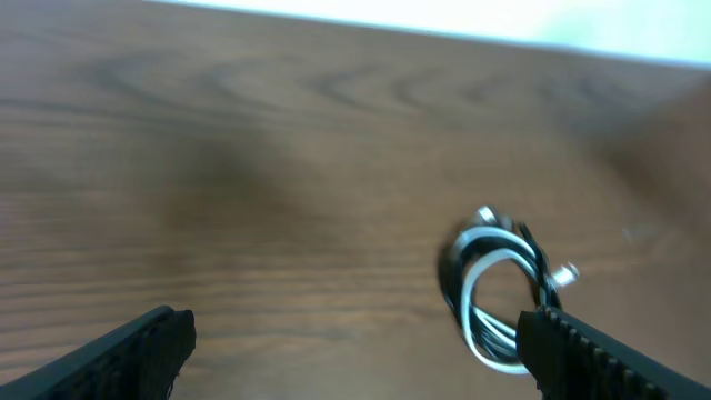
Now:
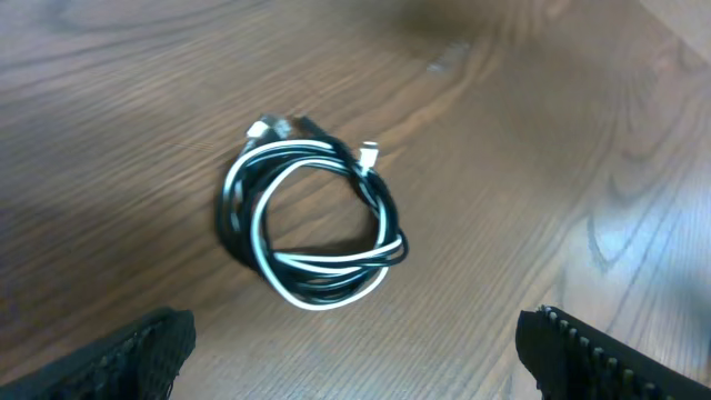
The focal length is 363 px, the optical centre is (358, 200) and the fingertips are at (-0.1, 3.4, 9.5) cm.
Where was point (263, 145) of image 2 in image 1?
[490, 226]
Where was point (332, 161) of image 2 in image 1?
[530, 264]
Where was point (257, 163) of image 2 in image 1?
[484, 240]
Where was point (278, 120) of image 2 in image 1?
[503, 213]
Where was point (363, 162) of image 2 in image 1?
[557, 277]
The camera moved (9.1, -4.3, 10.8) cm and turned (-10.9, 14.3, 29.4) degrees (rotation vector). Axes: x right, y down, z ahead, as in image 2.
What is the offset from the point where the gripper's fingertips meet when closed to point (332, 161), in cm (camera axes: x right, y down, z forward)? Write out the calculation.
Match in image 1: (530, 264)
Lens distortion: small
Without the rotation = (530, 264) rotated by (10.9, -14.3, -29.4) degrees = (424, 131)
Parallax in x = 424 - 332 = 92 px
Pixels from centre = 424 - 358 = 66 px
Depth = (focal length * move right - pixels from centre * move ahead) / parallax = (363 * 9.1 - 66 * 10.8) / 92 = (3303.3 - 712.8) / 92 = 2590.5 / 92 = 28.2 cm
Right of the camera = (x - centre x) * depth / focal length = (332 - 358) * 28.2 / 363 = -2.0 cm
Down from the camera = (y - centre y) * depth / focal length = (161 - 200) * 28.2 / 363 = -3.0 cm
From the fingertips = (right, down, depth) - fingertips = (-2.0, -3.0, 28.2) - (-0.1, 3.4, 9.5) = (-1.9, -6.4, 18.7) cm
Is that point where the fingertips would close? no
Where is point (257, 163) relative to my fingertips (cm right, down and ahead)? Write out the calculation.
Match in image 1: (484, 240)
Lens distortion: small
Without the rotation = (484, 240) rotated by (10.9, -14.3, -29.4) degrees = (379, 131)
Parallax in x = 379 - 257 = 122 px
Pixels from centre = 379 - 358 = 21 px
Depth = (focal length * move right - pixels from centre * move ahead) / parallax = (363 * 9.1 - 21 * 10.8) / 122 = (3303.3 - 226.8) / 122 = 3076.5 / 122 = 25.2 cm
Right of the camera = (x - centre x) * depth / focal length = (257 - 358) * 25.2 / 363 = -7.0 cm
Down from the camera = (y - centre y) * depth / focal length = (163 - 200) * 25.2 / 363 = -2.6 cm
From the fingertips = (right, down, depth) - fingertips = (-7.0, -2.6, 25.2) - (-0.1, 3.4, 9.5) = (-6.9, -6.0, 15.7) cm
Is that point where the fingertips would close? no
